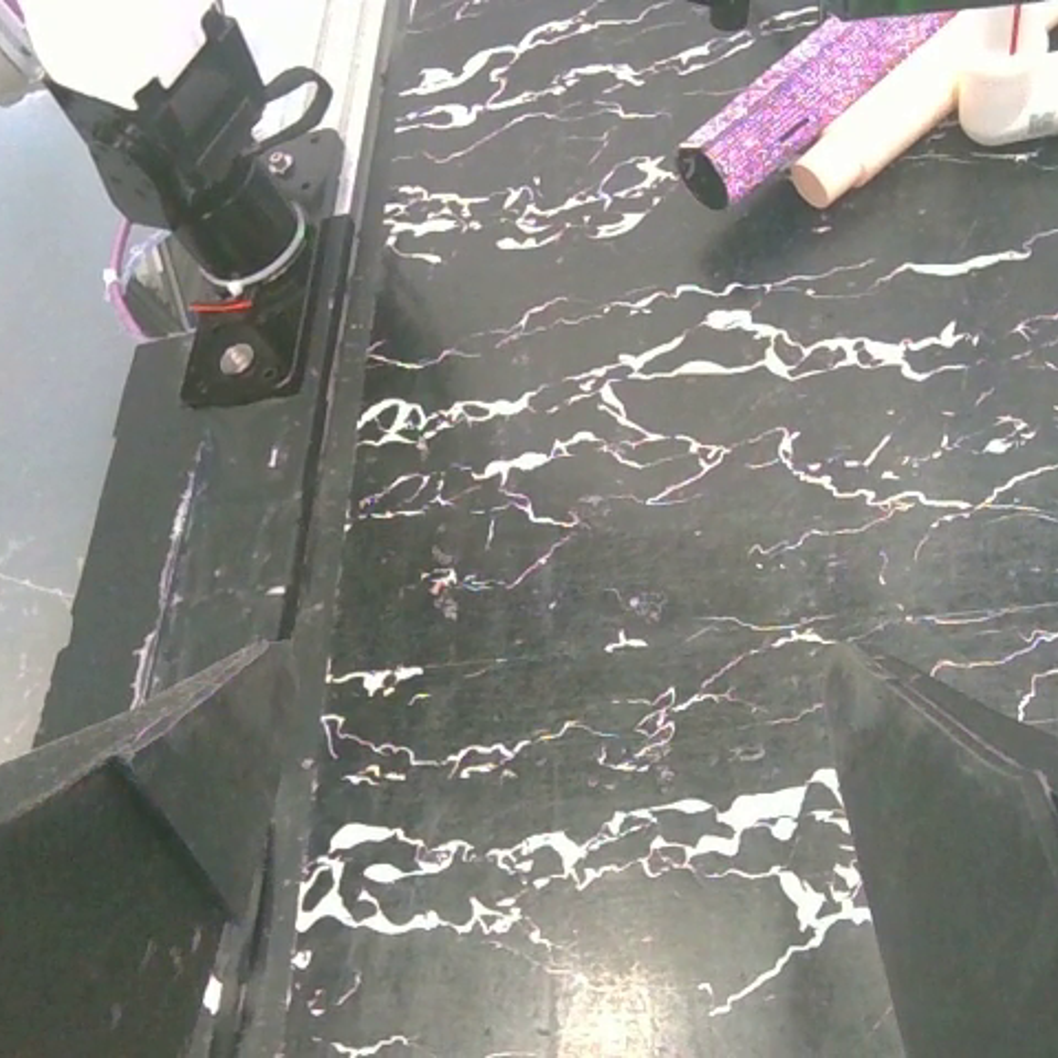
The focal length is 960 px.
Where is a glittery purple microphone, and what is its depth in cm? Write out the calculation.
Pixel: (759, 133)
Endpoints: (783, 59), (833, 118)
Apparent size = √((833 − 783)² + (118 − 59)²) = 77 px
Actual size ≈ 3.5 cm
Distance = focal length × actual size ÷ apparent size = 960 × 3.5 ÷ 77 = 43.6 cm
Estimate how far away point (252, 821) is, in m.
0.130
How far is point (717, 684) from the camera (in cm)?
36.0
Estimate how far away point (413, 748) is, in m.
0.384
